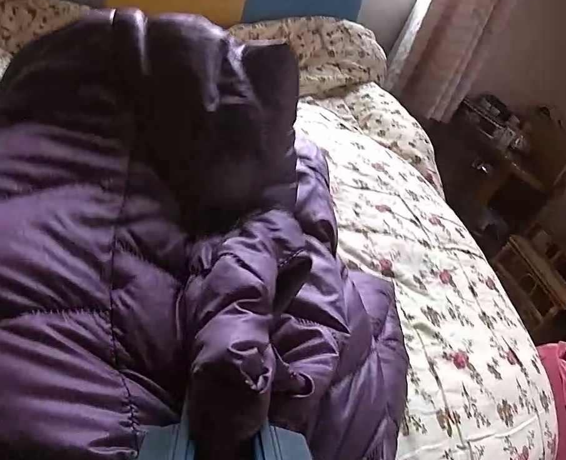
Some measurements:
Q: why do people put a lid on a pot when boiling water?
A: The lid traps heat and steam, so the water boils faster and uses less energy.
Q: Estimate the distance from the camera to the floral-quilted bed located at x=438, y=277. Use a full sentence.
A: The floral-quilted bed located at x=438, y=277 has a depth from the camera of 40.9 centimetres.
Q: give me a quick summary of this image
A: A gripper is at a shiny purple puffer jacket lying on a bed with floral bedding, with a curtain and some wooden furniture off to the right.
Q: i need the depth for the surface at x=414, y=261
Use a full sentence.
A: The z-distance from the camera to the surface at x=414, y=261 is 40.7 centimetres.
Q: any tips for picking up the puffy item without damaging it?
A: Pinch a thick fold gently and lift slowly so the thin shell fabric doesn't snag or tear.
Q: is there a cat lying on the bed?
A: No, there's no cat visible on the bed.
